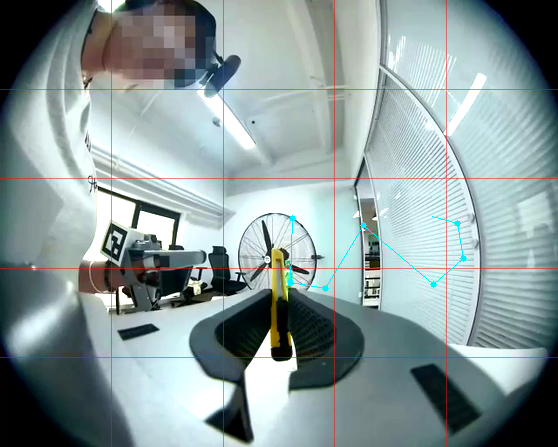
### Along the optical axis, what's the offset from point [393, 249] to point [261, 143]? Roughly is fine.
~171 centimeters.

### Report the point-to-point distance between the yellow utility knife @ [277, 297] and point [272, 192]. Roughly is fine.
~300 centimeters.

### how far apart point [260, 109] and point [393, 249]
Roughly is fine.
~284 centimeters.

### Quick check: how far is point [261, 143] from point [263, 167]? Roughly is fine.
~70 centimeters.

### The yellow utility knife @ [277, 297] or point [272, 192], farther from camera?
Point [272, 192].

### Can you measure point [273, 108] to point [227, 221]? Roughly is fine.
~270 centimeters.

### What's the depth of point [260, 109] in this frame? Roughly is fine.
~192 centimeters.

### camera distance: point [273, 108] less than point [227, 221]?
Yes.

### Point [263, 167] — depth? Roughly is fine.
~331 centimeters.

